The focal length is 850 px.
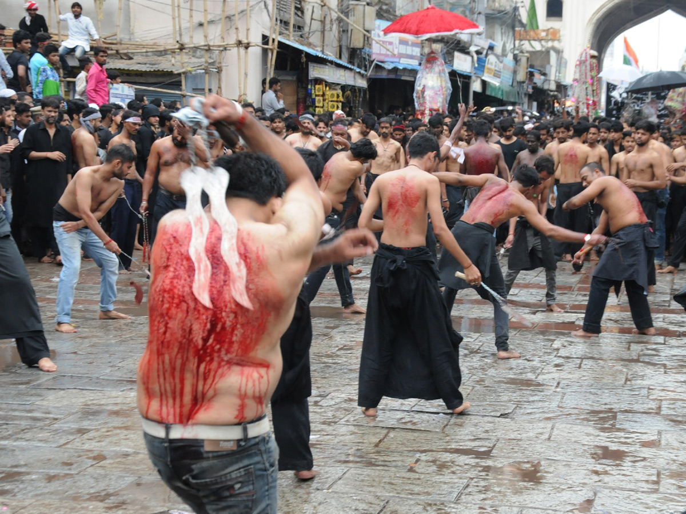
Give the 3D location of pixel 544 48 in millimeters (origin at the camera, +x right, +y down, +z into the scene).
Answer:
(11043, -11419, 46625)

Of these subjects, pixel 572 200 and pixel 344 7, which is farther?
pixel 344 7

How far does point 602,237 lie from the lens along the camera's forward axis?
20.0 ft

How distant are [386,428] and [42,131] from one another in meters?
7.48

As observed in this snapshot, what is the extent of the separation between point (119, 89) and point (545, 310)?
27.1ft

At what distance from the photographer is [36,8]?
1445cm

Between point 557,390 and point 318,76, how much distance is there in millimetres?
13767

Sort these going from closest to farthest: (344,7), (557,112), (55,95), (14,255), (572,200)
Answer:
(14,255) → (572,200) → (55,95) → (344,7) → (557,112)

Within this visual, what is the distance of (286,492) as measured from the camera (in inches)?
158

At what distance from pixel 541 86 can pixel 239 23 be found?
2940cm

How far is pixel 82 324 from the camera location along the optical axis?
7758mm

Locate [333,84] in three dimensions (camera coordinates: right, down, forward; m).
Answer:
(-0.22, -4.06, 19.95)

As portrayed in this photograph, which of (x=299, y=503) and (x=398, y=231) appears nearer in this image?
(x=299, y=503)

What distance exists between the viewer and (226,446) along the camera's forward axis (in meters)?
2.34

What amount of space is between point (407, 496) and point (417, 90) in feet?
54.1

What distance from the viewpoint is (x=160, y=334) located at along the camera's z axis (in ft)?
7.89

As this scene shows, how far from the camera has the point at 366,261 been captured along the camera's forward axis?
12.1 meters

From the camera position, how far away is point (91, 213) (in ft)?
23.9

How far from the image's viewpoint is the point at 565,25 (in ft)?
157

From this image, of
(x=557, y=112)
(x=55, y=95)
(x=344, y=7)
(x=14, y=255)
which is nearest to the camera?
(x=14, y=255)

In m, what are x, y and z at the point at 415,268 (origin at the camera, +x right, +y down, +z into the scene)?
(0.44, 0.07, 5.20)

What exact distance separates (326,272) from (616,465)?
3811mm

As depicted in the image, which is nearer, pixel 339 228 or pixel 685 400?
pixel 685 400
